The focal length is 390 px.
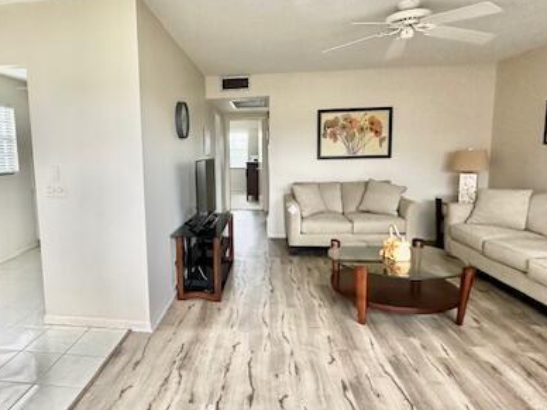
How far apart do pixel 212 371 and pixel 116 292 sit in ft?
3.13

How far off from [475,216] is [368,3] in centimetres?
270

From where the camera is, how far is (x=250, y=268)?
4408mm

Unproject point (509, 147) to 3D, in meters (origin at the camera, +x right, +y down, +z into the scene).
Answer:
(2.77, -0.71, 5.23)

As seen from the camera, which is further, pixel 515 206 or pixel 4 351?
pixel 515 206

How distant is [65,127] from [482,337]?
10.8 feet

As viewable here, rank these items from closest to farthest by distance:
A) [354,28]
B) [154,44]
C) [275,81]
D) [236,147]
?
[154,44], [354,28], [275,81], [236,147]

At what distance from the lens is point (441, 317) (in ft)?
10.9

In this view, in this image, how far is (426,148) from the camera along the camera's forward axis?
18.4ft

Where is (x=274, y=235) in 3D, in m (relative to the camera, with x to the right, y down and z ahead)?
(-0.05, 0.45, 5.82)

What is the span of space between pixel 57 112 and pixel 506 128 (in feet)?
16.9

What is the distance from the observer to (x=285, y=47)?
4.03 metres

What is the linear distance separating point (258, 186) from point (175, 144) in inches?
241

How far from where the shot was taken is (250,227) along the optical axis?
6.66m

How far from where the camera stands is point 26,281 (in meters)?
3.67

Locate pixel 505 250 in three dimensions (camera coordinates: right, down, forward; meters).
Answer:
(1.92, 0.38, 3.71)

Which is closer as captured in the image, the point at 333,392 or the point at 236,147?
the point at 333,392

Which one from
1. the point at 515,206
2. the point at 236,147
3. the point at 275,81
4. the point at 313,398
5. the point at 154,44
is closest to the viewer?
the point at 313,398

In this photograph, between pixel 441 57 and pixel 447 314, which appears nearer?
pixel 447 314

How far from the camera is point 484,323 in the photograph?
3248mm

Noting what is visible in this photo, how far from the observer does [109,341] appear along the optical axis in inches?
102

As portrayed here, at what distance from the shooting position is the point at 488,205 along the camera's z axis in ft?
14.9

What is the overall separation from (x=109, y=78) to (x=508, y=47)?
4.26m
